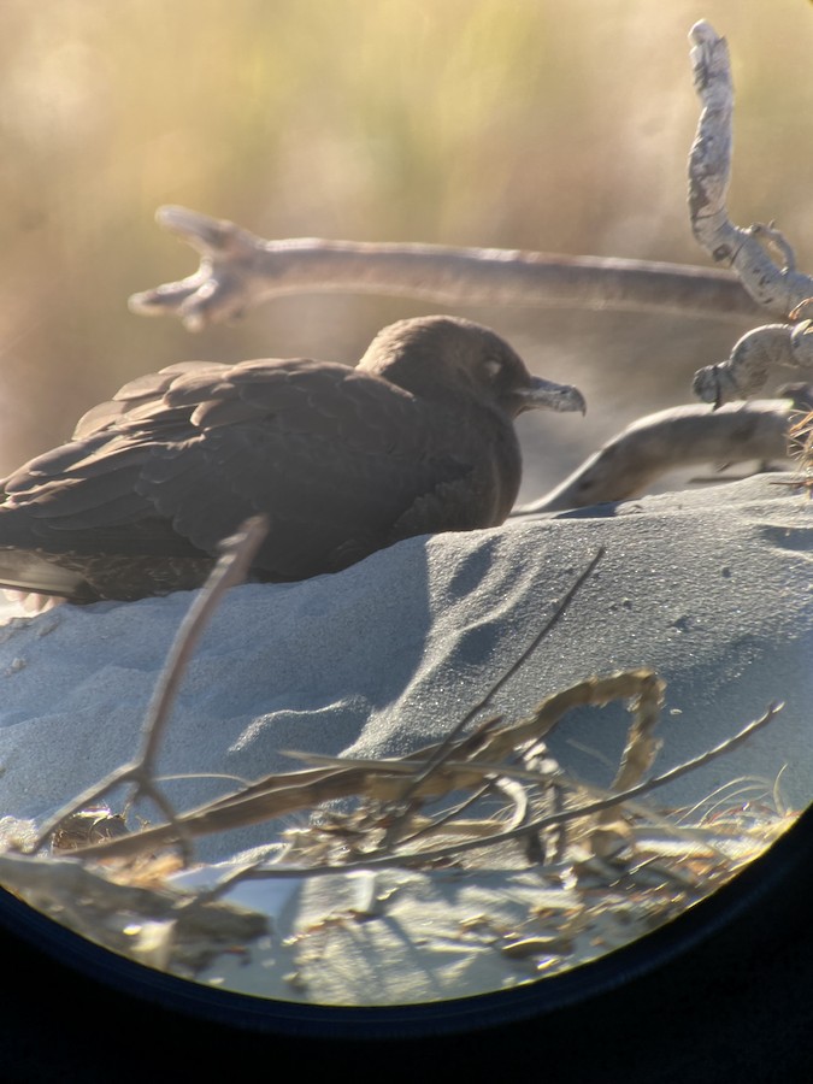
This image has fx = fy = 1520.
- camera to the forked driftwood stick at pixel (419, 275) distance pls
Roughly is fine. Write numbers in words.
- Twenty-eight inches.
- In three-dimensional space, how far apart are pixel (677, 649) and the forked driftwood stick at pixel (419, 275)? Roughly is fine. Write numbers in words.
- Eight inches.
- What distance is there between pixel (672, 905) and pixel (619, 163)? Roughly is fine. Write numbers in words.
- Fourteen inches.
